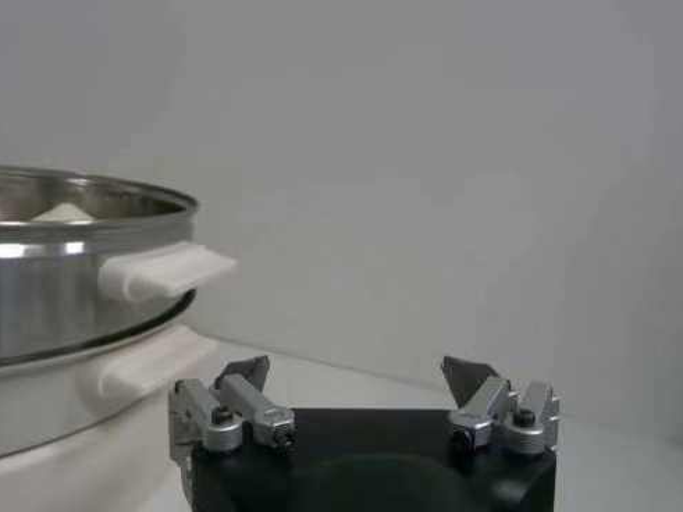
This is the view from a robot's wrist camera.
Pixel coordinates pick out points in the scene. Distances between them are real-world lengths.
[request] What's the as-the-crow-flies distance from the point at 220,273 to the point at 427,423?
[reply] ~184 millimetres
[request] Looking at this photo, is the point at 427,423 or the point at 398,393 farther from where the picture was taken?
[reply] The point at 398,393
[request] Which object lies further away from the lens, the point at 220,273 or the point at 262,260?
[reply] The point at 262,260
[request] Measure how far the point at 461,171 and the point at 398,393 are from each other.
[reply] ~280 millimetres
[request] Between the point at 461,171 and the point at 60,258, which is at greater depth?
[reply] The point at 461,171
